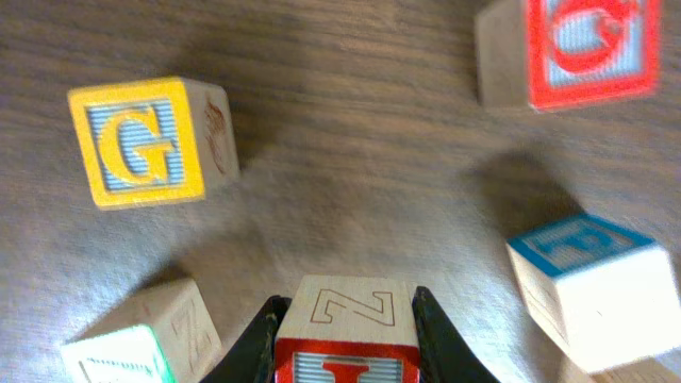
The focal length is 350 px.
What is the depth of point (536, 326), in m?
0.13
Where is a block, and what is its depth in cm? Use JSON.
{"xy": [152, 123], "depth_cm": 8.8}
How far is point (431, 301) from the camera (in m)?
0.09
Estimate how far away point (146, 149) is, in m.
0.09
